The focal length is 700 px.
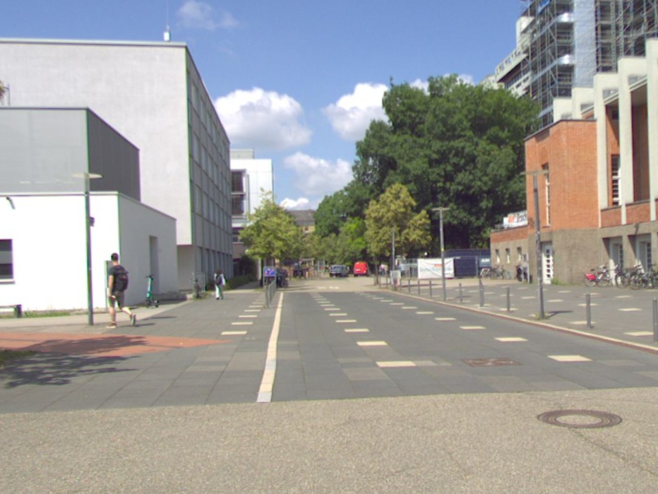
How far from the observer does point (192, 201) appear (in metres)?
49.3

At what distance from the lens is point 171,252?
4150cm

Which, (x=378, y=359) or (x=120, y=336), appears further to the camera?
(x=120, y=336)

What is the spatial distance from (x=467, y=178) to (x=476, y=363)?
186ft

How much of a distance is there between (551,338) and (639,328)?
8.23 feet

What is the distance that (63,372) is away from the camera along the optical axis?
1052 centimetres

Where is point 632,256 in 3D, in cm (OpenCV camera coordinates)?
(1557, 49, 3474)

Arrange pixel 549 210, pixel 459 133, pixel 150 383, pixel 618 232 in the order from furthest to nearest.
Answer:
pixel 459 133
pixel 549 210
pixel 618 232
pixel 150 383

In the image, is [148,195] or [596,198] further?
[148,195]

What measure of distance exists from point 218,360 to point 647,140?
32886mm

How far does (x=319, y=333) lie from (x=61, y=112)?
62.8 feet

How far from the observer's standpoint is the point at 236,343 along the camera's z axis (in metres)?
14.4

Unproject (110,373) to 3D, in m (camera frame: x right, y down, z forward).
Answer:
(-3.06, 1.75, 10.32)

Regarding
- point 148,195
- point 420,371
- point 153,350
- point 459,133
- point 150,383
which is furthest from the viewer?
point 459,133

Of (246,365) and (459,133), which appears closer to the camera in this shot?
(246,365)

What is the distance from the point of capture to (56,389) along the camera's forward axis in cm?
918

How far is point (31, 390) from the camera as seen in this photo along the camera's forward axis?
9087mm

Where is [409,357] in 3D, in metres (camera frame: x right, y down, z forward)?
(1.35, 1.79, 11.64)

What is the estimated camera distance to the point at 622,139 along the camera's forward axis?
35091mm

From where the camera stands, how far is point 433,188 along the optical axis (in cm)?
6717

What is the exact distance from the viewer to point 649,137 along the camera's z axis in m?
32.3

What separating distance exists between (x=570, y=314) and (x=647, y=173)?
816 inches

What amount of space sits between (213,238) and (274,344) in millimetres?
49730
